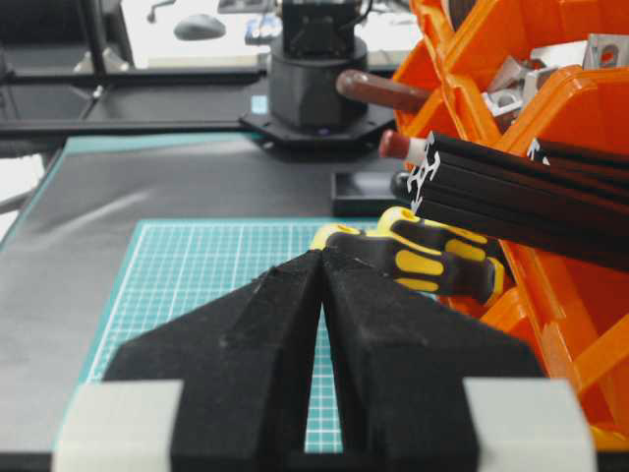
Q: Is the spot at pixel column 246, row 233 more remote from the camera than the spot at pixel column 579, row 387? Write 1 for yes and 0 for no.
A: 1
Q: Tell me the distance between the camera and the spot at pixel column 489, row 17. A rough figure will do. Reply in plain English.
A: Along the camera's viewing axis, the spot at pixel column 489, row 17 is 0.30 m out.
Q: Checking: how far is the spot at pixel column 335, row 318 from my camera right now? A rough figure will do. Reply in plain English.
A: The depth of the spot at pixel column 335, row 318 is 0.13 m.
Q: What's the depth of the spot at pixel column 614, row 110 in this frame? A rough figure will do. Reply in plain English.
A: The spot at pixel column 614, row 110 sits 0.21 m from the camera.
